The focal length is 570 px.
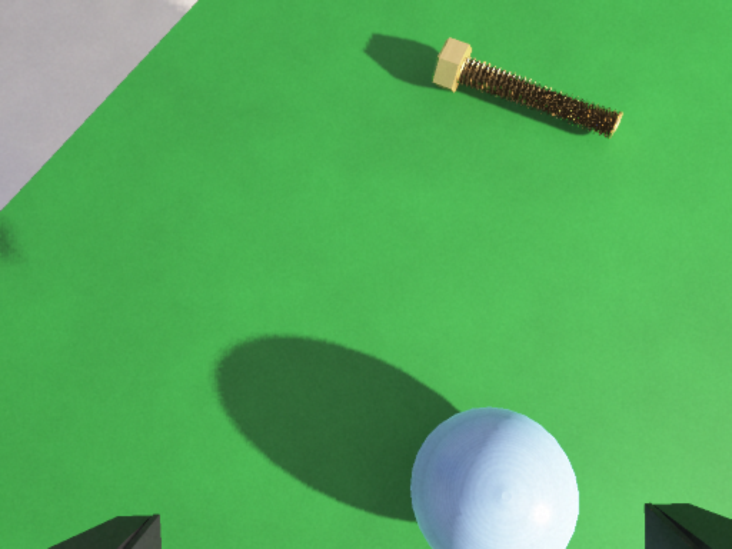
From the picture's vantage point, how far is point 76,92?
100.1 centimetres

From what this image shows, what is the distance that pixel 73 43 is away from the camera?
3.387 ft

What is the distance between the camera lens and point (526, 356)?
215 mm

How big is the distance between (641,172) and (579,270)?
51 millimetres

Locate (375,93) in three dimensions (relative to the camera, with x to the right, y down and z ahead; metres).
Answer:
(0.004, -0.080, 0.253)

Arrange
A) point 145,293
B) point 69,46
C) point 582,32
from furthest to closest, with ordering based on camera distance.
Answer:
point 69,46
point 582,32
point 145,293

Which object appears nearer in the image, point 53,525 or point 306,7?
point 53,525

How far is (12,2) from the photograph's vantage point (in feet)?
3.50

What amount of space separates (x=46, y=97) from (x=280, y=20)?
918 millimetres

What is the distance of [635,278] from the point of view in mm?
222

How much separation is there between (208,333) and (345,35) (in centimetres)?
14.8

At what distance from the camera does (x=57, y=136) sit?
976 mm

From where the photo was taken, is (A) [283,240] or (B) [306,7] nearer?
(A) [283,240]

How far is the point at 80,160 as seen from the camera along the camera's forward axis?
251mm

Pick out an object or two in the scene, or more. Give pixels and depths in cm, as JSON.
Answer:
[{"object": "bolt", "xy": [511, 89], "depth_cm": 23.6}, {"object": "ball", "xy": [493, 483], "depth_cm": 15.6}]

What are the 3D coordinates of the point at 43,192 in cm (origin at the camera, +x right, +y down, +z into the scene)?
(-13.9, -3.5, 24.7)

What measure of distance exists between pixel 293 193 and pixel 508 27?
0.12 meters

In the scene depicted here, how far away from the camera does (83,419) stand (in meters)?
0.22
